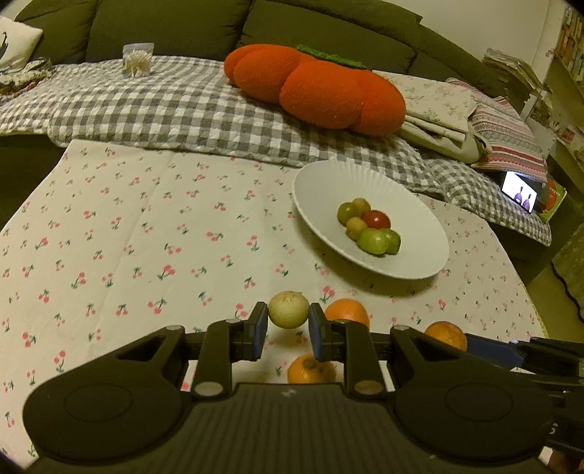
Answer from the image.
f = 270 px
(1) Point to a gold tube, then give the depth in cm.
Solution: gold tube not visible
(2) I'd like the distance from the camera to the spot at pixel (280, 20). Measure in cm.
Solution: 65.9
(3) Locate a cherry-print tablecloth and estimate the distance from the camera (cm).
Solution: (146, 233), 25.1cm
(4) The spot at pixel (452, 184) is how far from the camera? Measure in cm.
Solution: 51.0
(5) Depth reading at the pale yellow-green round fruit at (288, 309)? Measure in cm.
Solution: 15.4
